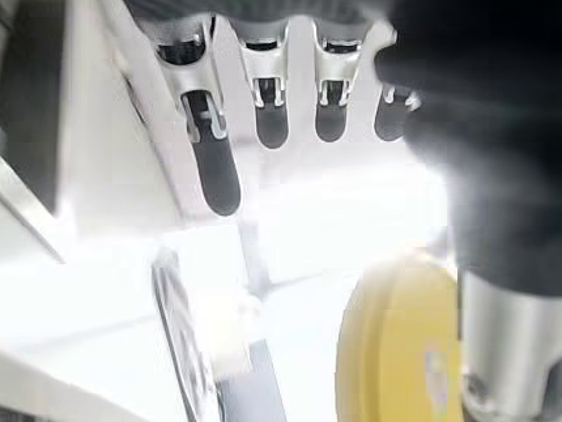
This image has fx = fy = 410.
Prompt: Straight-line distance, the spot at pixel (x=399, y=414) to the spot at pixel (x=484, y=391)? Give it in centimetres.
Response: 22.6 cm

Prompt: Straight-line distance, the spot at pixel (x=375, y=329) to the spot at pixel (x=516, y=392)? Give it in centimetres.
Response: 19.6 cm

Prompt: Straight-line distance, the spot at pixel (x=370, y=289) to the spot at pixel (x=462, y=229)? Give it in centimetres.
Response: 21.4 cm

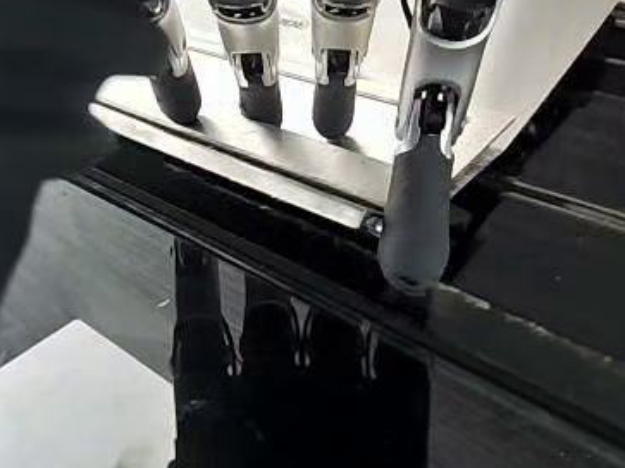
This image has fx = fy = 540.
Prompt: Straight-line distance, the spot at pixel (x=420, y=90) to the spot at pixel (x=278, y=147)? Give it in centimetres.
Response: 6.0 cm

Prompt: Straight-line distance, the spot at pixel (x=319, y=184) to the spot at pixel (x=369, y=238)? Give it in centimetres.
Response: 2.5 cm

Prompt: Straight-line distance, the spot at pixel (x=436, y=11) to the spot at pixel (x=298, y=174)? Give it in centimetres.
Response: 6.7 cm

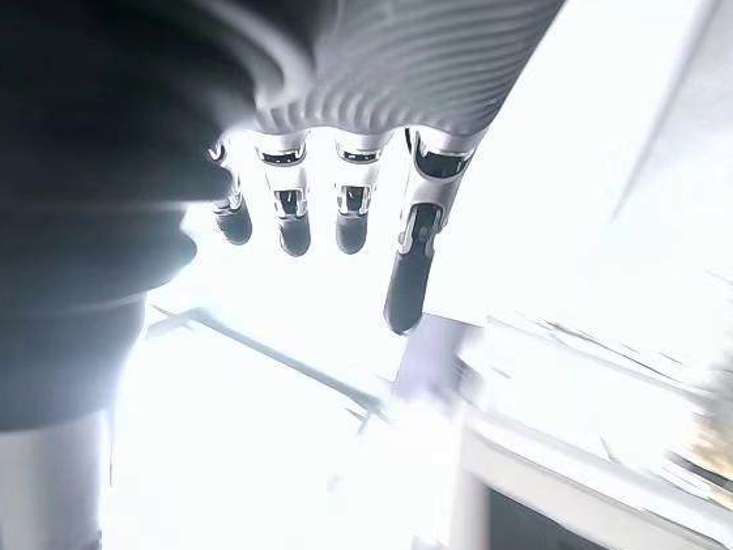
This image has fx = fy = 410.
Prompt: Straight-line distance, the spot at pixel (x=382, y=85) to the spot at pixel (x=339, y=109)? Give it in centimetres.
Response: 0.9 cm

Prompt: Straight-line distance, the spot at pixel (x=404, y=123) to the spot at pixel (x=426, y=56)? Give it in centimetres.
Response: 1.6 cm

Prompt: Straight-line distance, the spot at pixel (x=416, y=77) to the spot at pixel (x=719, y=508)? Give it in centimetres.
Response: 96.3 cm

